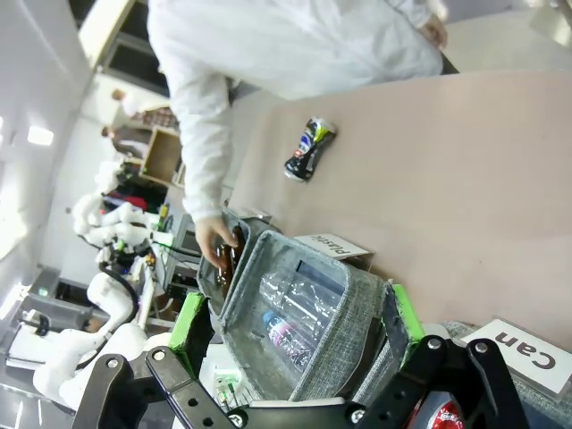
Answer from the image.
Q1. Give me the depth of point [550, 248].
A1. 24.7 centimeters

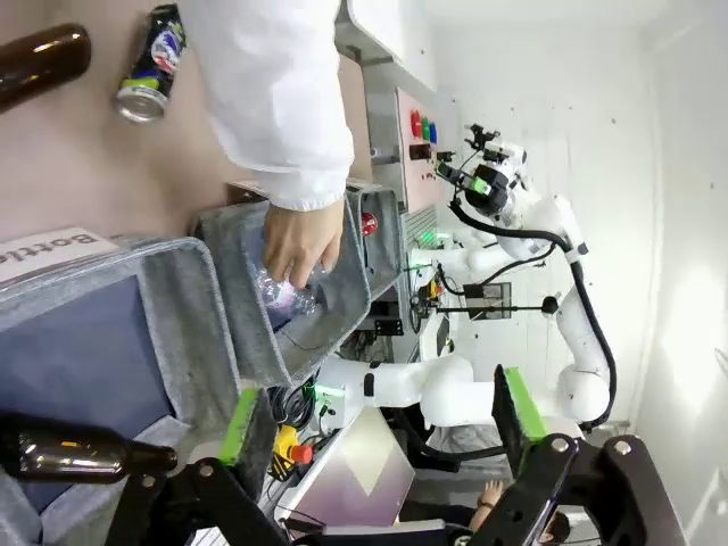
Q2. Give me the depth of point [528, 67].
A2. 295.8 centimeters

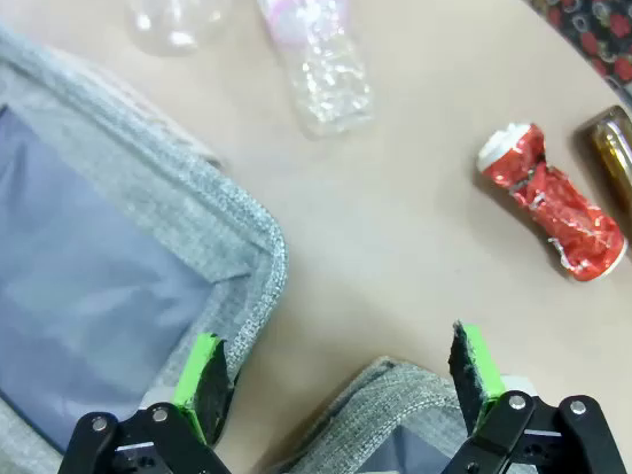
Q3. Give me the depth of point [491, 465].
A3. 7.4 centimeters

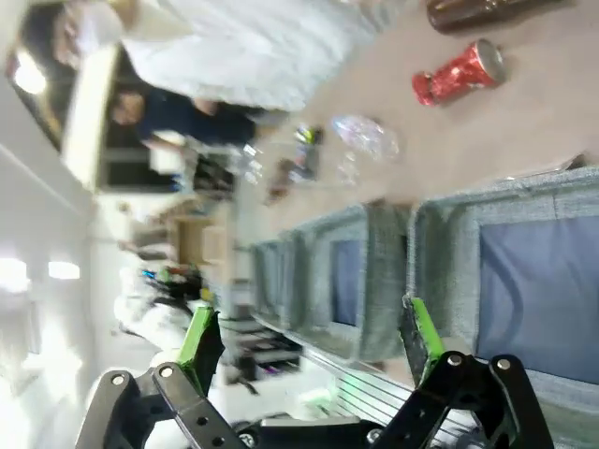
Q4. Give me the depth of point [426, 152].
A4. 44.9 centimeters

